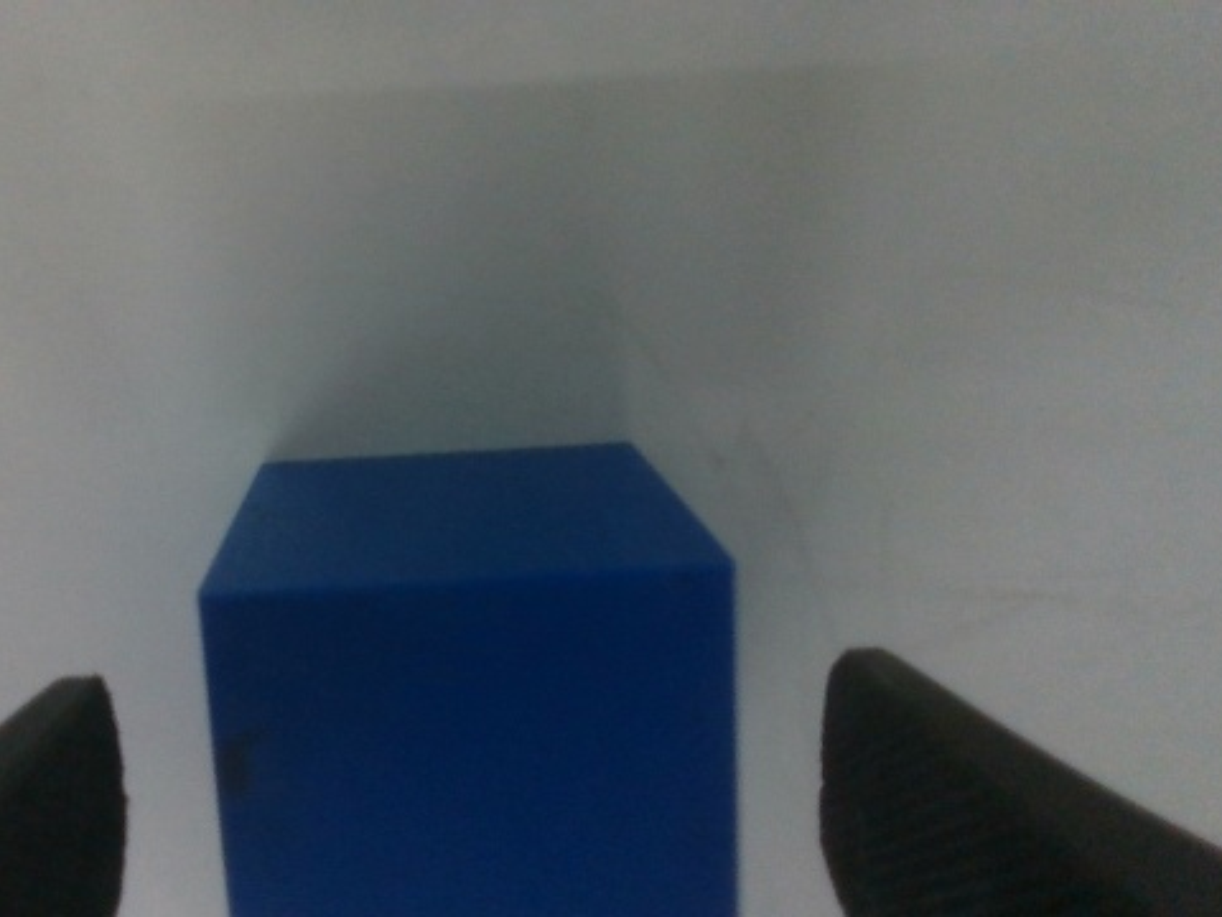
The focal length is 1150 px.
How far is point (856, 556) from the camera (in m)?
0.160
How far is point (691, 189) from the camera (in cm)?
14.9
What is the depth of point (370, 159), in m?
0.146
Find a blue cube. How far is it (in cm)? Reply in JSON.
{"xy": [472, 587], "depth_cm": 10.5}
